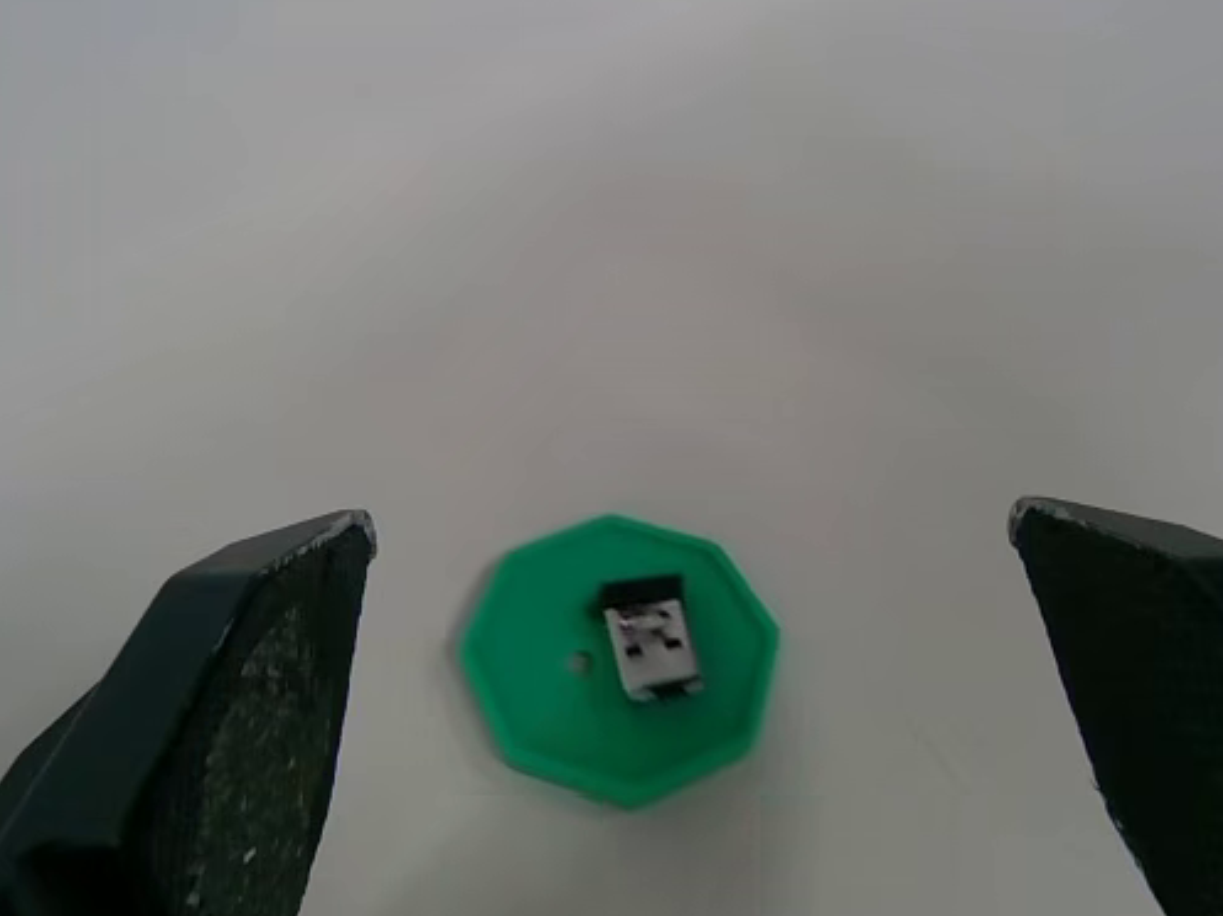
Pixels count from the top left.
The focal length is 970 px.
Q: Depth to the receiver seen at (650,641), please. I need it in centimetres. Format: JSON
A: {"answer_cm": 15.5}
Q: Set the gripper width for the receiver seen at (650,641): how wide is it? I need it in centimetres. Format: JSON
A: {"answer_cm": 1.3}
